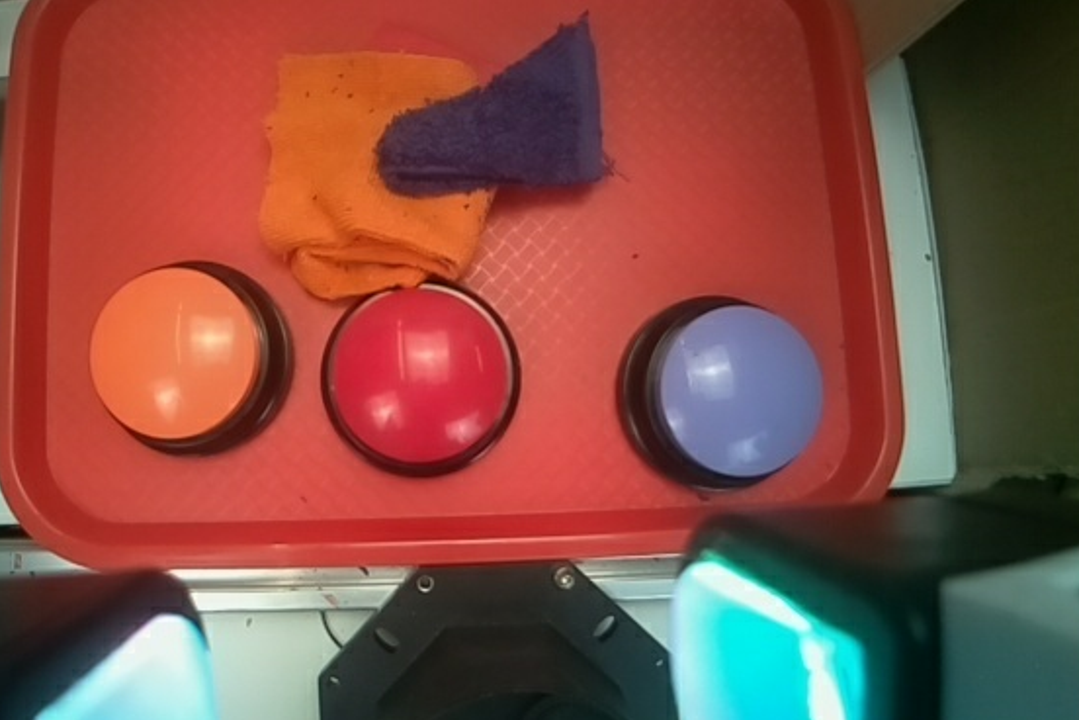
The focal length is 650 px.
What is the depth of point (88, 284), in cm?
30.9
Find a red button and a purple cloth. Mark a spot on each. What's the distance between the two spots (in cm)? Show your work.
Red button: pixel (417, 380), depth: about 28.0 cm
Purple cloth: pixel (507, 126), depth: about 28.4 cm
Difference across the image: about 11.9 cm
Depth difference = 28.4 - 28.0 = 0.4 cm
Straight-line distance = sqrt(difference across the image^2 + depth difference^2) = sqrt(11.9^2 + 0.4^2) = 11.9 cm
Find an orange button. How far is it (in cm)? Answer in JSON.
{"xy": [178, 355], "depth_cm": 27.8}
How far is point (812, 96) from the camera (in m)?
0.320
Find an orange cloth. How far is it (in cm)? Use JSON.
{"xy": [346, 190], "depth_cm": 28.9}
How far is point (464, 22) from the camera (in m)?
0.320
